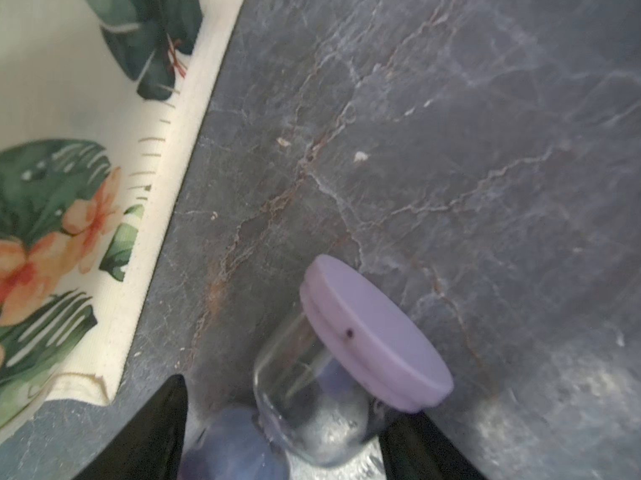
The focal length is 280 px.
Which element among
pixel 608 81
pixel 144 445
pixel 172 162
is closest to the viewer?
pixel 144 445

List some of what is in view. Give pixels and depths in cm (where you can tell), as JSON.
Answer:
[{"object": "bag", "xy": [16, 253], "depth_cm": 6.8}, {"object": "table", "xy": [496, 165], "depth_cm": 9.3}, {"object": "purple hourglass", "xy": [375, 335]}]

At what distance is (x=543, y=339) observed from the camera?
0.092m

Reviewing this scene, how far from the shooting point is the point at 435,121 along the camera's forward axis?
0.097 m

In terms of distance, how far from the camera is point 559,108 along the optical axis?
90mm

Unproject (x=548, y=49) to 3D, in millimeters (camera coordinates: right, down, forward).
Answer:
(64, -51, 90)

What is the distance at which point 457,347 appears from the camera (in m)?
0.097

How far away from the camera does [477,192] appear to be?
94 millimetres

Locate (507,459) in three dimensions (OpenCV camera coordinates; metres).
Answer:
(0.055, 0.062, 0.094)

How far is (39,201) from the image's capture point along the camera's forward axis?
68 mm

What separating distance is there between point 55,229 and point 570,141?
0.505 ft

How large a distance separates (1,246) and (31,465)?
177mm

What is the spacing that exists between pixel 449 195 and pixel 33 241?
0.416ft

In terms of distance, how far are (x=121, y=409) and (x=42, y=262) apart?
0.091 m

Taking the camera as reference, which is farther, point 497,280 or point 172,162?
point 172,162

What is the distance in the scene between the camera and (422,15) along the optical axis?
0.318 ft

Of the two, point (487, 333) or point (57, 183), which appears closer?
point (57, 183)

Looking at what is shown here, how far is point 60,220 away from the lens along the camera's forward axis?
0.078m
